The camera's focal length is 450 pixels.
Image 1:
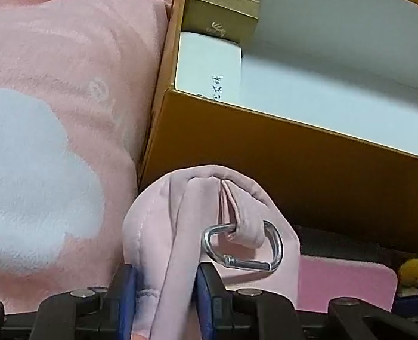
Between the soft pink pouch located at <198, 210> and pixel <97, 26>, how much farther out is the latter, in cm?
10.7
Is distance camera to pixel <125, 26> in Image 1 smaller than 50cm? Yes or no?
yes
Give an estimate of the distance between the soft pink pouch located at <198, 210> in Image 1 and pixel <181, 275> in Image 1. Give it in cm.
2.8
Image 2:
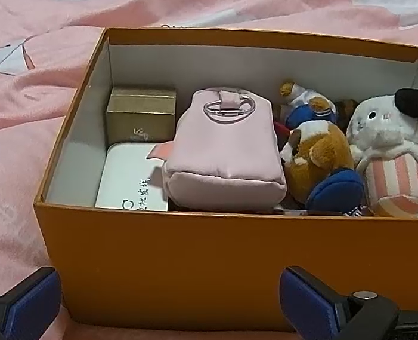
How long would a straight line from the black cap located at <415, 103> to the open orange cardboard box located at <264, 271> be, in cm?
20.7
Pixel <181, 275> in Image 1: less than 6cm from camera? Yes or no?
no
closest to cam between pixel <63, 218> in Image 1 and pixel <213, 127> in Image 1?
pixel <63, 218> in Image 1
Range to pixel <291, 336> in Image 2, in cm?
27.3
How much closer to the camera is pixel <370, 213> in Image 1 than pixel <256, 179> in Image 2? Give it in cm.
5.5
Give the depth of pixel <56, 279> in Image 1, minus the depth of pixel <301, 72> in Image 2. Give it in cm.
-23.3
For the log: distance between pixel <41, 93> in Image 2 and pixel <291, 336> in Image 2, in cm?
30.8
